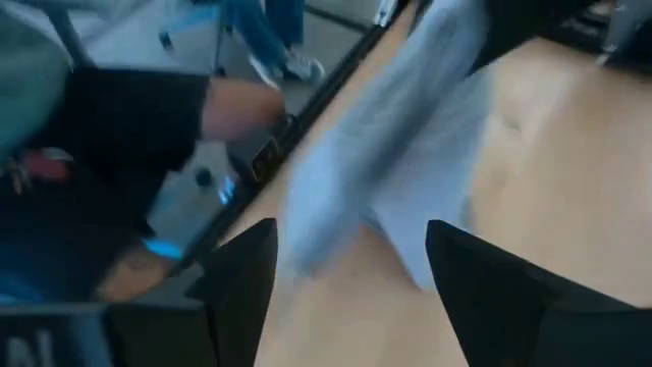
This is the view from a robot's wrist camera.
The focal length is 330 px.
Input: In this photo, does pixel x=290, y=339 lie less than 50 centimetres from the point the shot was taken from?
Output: yes
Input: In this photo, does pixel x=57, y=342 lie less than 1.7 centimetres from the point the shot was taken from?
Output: no
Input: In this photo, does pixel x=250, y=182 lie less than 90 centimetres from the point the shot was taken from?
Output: yes
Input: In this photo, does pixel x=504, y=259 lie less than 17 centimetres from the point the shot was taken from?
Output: yes
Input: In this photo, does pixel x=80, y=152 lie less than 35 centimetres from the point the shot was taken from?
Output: no
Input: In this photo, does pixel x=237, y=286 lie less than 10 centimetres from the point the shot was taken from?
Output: yes
